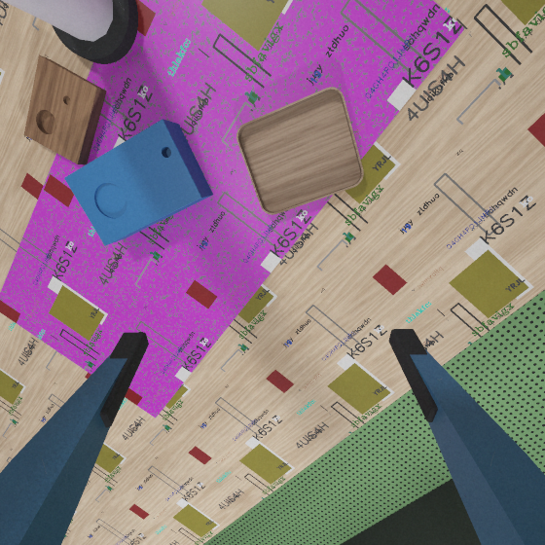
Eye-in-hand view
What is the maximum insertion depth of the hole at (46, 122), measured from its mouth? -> 8 mm
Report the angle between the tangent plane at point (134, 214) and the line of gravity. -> 90°
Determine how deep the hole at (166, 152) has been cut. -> 12 mm
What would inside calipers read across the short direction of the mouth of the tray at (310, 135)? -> 96 mm
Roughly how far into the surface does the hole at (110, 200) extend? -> 3 mm
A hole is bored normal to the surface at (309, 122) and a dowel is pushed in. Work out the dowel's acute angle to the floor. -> 90°
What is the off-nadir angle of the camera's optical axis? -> 20°
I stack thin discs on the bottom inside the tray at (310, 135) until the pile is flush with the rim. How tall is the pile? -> 12 mm
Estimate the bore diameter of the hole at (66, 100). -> 9 mm
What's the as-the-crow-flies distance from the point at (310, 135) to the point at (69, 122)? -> 273 mm
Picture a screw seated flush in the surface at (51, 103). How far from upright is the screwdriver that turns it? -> 0°
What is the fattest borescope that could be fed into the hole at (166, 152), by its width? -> 11 mm
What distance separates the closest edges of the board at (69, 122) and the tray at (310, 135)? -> 160 mm
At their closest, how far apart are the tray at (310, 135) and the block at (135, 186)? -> 52 mm
